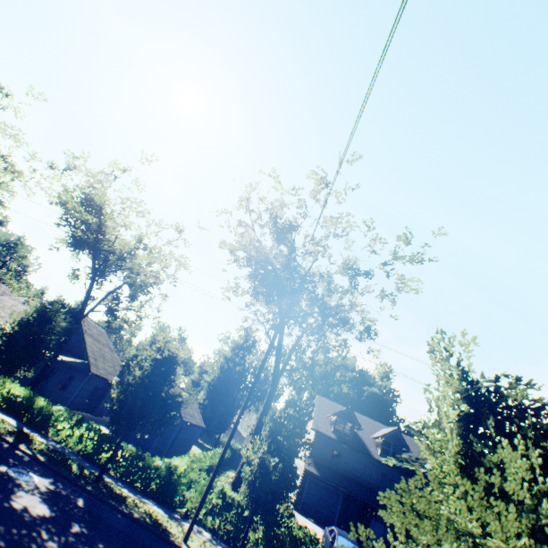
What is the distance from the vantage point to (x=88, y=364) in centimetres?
2708

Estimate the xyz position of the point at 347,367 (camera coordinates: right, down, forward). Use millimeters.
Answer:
(18658, 23916, 73054)

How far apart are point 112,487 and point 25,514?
5.60 metres

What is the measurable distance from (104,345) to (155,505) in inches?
898

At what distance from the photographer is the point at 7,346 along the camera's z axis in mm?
14850

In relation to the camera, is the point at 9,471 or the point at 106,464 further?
the point at 106,464

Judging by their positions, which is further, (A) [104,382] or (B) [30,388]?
(A) [104,382]

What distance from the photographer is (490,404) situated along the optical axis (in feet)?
14.7

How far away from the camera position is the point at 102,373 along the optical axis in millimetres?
28703

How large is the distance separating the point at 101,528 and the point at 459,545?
37.1 ft

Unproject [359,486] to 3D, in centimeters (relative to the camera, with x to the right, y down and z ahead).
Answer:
(810, 2007, 2718)

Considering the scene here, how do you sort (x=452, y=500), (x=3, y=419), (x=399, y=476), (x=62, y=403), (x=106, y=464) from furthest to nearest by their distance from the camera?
(x=399, y=476) → (x=62, y=403) → (x=3, y=419) → (x=106, y=464) → (x=452, y=500)

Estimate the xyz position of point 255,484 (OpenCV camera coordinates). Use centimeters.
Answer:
(-81, 916, 1246)

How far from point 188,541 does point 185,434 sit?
1758 centimetres

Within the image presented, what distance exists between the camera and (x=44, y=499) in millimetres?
9784

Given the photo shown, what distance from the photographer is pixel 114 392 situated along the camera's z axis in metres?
14.7

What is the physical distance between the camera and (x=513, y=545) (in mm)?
3419

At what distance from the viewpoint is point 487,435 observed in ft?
15.3

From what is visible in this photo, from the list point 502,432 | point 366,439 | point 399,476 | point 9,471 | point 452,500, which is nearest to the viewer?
point 452,500

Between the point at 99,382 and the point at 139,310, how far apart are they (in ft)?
30.4

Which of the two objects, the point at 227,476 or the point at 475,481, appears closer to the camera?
the point at 475,481

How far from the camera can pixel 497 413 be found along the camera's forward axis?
4398mm

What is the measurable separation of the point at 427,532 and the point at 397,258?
1714cm
